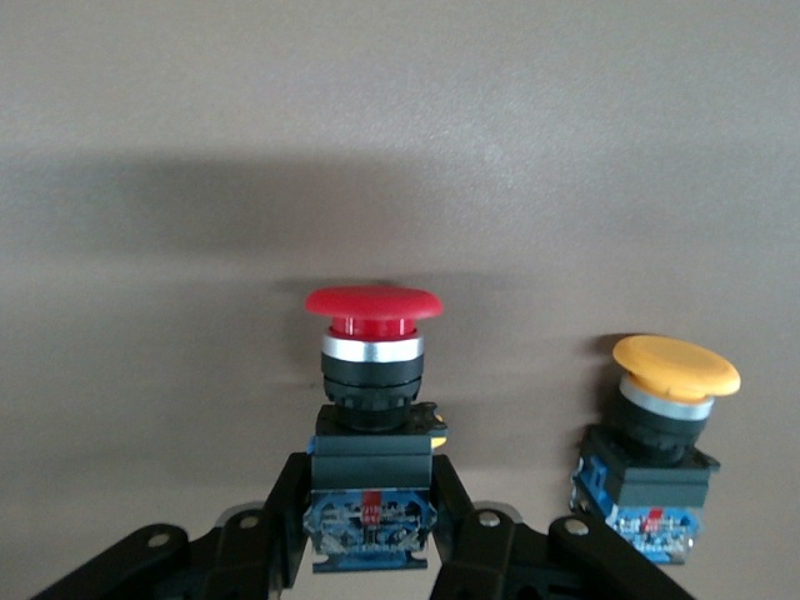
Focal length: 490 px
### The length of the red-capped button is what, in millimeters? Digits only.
37

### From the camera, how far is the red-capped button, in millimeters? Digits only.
133

